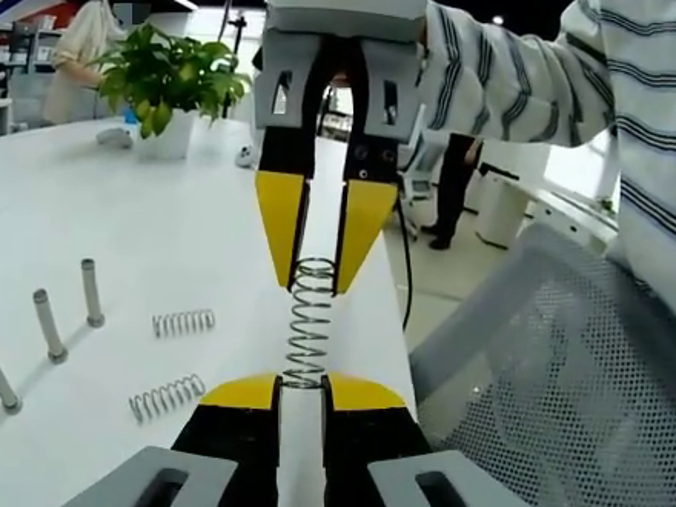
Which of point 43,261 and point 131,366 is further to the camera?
point 43,261

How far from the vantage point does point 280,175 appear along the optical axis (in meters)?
0.128

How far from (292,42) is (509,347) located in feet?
0.851

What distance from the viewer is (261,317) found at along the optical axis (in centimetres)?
29.0

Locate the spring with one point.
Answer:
(309, 320)

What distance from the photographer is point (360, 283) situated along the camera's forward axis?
1.291 ft

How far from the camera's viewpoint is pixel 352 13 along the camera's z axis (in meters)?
0.120

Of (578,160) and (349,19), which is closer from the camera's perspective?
(349,19)

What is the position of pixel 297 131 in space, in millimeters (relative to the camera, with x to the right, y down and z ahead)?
(-17, -52, 132)

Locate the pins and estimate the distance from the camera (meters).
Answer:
(51, 326), 0.151 meters

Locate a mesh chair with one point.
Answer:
(563,412)

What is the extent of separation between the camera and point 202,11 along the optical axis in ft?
13.705

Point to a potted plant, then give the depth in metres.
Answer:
(171, 72), 0.550 metres

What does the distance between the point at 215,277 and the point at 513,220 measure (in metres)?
3.567

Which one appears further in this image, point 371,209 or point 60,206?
point 60,206

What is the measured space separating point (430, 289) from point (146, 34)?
214.0 cm

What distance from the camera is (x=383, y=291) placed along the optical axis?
1.284 ft

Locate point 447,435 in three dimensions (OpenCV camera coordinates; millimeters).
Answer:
(93, 150, 227)

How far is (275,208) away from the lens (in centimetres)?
12.7

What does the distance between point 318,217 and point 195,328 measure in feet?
1.162

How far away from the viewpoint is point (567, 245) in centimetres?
20.8
